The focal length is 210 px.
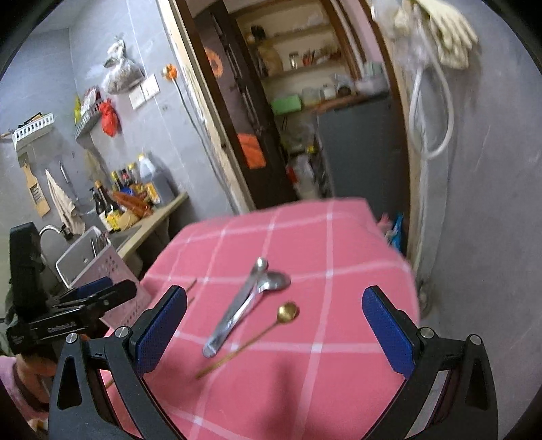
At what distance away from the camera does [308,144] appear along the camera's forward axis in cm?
183.4

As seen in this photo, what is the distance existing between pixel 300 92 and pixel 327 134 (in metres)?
1.064

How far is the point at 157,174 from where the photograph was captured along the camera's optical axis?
0.752 m

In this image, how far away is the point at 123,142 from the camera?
0.761m

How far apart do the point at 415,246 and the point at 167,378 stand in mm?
988

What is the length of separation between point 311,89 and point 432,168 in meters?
1.464

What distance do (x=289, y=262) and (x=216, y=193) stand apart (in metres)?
0.624

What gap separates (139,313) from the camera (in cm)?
30.7

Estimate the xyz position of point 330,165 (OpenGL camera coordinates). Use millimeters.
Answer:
(300, 323, -1008)

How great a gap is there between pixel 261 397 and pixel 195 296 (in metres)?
0.204

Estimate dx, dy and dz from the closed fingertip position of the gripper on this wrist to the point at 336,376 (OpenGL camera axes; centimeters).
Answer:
(5.4, -9.0, -1.0)

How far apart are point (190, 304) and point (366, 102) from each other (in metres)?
1.076

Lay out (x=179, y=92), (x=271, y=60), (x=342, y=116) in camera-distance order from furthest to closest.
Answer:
1. (x=271, y=60)
2. (x=342, y=116)
3. (x=179, y=92)

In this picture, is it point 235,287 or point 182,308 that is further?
point 235,287

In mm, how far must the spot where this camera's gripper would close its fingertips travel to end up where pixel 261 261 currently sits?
178

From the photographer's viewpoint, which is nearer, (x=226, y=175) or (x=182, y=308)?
(x=182, y=308)

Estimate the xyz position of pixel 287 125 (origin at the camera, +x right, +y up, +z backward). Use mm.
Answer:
(147, 977, -1807)

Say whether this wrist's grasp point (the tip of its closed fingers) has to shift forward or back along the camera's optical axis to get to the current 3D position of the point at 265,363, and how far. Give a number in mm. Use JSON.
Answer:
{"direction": "forward", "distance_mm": 49}

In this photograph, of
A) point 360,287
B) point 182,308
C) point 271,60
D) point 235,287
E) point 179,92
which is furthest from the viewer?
point 271,60

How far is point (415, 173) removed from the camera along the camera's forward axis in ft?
2.018

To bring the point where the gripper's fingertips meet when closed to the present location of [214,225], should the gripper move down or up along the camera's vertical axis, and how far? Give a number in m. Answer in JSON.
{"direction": "up", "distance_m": 0.043}

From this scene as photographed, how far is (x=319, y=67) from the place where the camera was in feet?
4.723

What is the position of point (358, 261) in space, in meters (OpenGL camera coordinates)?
(0.108, -0.041, -0.246)

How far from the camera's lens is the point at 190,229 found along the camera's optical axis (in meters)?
0.508

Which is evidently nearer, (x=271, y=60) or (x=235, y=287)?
(x=235, y=287)

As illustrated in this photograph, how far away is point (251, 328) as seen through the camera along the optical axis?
22.6 centimetres

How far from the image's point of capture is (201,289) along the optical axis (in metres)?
0.320
